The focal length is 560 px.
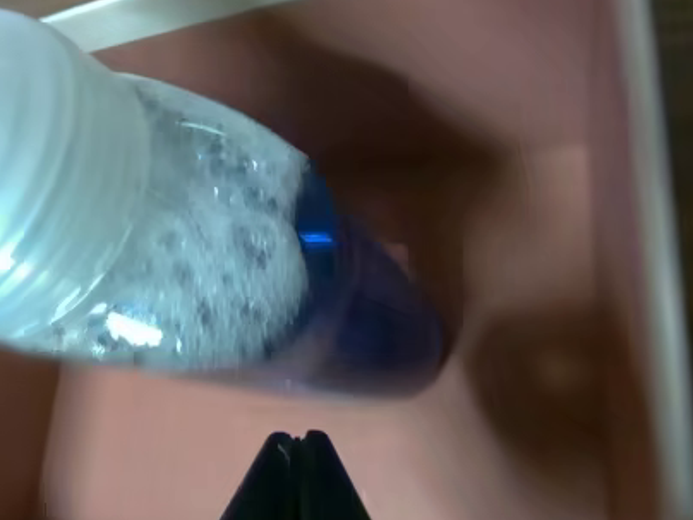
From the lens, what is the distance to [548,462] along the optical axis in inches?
5.57

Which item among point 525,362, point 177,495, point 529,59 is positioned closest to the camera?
point 529,59

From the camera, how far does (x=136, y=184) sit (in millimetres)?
70

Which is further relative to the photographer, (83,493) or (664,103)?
(83,493)

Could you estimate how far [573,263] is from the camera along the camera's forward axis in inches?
6.04

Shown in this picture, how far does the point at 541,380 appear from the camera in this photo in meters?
0.148

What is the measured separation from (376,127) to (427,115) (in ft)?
0.048

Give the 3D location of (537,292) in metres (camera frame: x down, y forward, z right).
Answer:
(0.009, 0.154, 0.051)

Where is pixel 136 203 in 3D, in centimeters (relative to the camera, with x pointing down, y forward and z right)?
(-0.7, 7.0, -2.7)

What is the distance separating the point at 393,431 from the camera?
0.156m

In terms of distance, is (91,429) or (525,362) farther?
(91,429)

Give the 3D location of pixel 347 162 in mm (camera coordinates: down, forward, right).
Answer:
(-31, 177, 0)

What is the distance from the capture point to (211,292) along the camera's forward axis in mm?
76

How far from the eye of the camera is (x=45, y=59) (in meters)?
0.065

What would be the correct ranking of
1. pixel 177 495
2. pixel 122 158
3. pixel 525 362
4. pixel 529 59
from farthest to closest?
pixel 177 495, pixel 525 362, pixel 529 59, pixel 122 158

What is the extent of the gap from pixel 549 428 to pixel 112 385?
14.6 centimetres

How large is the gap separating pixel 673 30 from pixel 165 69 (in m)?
0.141

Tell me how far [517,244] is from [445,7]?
0.070m

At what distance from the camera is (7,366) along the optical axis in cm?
18.5

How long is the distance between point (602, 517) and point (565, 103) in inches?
3.95

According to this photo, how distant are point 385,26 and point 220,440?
0.424 feet

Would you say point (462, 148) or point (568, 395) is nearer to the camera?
point (568, 395)

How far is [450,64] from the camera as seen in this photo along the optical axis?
0.436 ft
